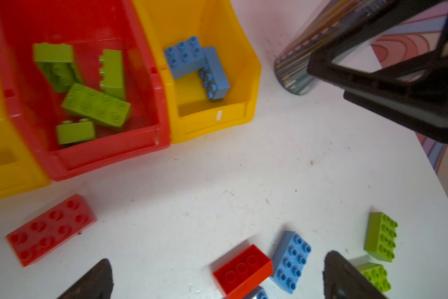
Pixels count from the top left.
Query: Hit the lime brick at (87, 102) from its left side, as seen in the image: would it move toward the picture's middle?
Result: Yes
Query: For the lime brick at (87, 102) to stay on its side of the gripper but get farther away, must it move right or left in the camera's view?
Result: Left
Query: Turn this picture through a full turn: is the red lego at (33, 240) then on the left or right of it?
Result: Left
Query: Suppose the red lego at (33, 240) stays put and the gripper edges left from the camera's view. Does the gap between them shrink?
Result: Yes
